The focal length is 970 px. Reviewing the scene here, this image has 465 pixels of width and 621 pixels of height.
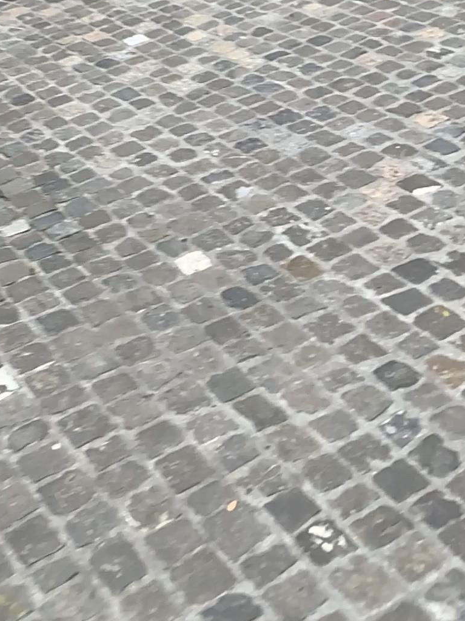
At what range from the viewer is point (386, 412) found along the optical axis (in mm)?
2076

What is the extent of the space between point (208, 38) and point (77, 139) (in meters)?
0.94

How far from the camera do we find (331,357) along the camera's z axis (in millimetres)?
2240

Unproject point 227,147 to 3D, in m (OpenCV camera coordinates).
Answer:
(-0.02, -0.53, 3.15)

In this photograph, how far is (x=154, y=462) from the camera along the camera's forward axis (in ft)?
6.64

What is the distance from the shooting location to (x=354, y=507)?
73.8 inches

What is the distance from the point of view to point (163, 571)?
1792 mm

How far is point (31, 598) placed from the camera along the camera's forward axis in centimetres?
177

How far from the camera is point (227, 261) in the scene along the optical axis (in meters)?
2.60

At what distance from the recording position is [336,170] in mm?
2940

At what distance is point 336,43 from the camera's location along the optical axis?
3762mm

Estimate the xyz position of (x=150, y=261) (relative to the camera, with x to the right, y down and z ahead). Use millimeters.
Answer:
(-224, -132, 2637)

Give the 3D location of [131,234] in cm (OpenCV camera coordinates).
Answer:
(-29, -22, 276)
